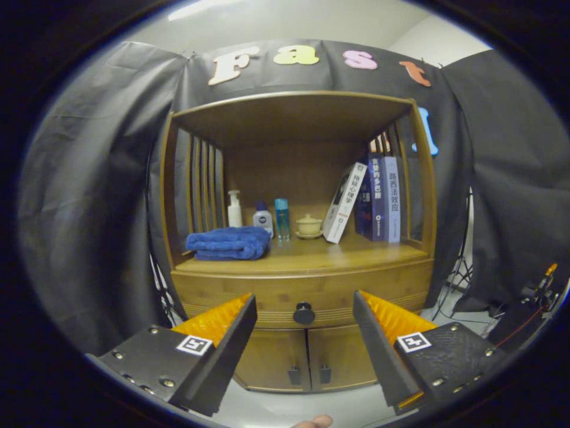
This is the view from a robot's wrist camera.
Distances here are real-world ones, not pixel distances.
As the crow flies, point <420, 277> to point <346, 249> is 187 millimetres.
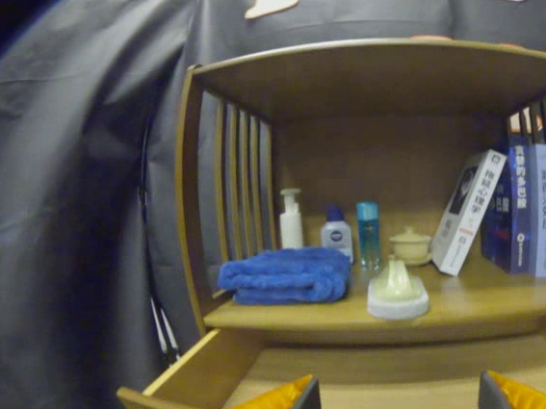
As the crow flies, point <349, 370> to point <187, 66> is 962 millimetres.
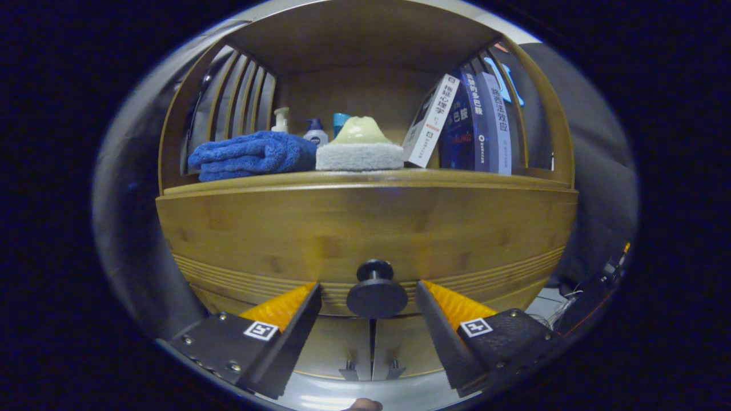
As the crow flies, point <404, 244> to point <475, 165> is 268 millimetres.
